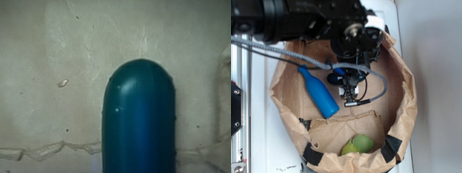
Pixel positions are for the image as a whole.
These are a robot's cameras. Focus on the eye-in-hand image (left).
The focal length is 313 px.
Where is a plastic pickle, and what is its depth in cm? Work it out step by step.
Pixel: (140, 167)
Edge pixels: (102, 171), (175, 168)
Span in the image = sqrt((175 - 102)^2 + (171 - 168)^2) = 73 px
True span: about 2.5 cm
Depth = focal length * true span / span in the image = 313 * 2.5 / 73 = 10.7 cm
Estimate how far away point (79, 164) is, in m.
0.119
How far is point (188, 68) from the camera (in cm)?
11.9
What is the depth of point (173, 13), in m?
0.119
